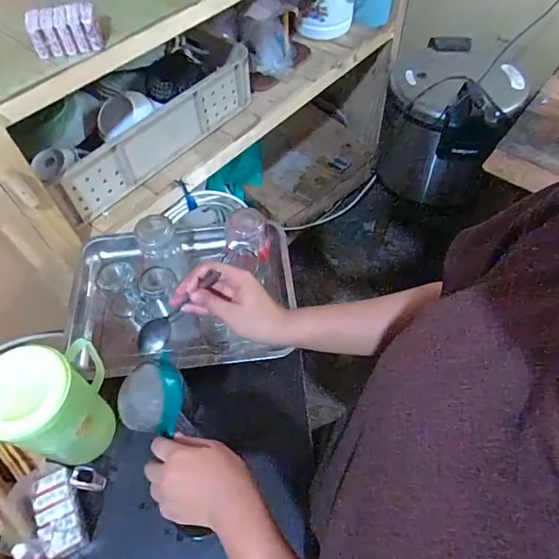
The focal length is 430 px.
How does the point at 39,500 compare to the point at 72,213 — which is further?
the point at 72,213

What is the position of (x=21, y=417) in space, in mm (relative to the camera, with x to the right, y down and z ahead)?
(-293, 157, 491)

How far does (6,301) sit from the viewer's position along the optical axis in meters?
0.83

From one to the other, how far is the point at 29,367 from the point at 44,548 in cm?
23.8

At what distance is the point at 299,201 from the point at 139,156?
740mm

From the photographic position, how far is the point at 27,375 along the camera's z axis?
510 mm

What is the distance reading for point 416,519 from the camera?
25.6 cm

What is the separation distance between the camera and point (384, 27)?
4.339 ft

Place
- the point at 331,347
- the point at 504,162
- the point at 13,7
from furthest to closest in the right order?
the point at 504,162, the point at 13,7, the point at 331,347

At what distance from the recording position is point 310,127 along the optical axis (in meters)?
1.72

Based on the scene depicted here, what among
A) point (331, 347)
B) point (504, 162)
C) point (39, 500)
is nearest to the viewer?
point (331, 347)

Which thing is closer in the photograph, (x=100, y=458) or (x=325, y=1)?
(x=100, y=458)

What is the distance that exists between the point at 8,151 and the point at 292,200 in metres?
1.02

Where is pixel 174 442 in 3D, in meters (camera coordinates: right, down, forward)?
(-0.113, 0.176, 0.466)

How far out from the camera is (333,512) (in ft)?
1.24

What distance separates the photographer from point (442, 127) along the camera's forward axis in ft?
3.66

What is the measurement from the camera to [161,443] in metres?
0.47

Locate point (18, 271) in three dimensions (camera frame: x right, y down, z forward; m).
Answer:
(-0.498, -0.016, 0.824)

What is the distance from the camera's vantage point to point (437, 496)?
247 millimetres

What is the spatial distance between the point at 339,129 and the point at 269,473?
1469 millimetres

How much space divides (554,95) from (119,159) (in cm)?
104.0

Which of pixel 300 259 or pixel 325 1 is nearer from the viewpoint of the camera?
pixel 325 1

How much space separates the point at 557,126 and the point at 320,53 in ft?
2.18
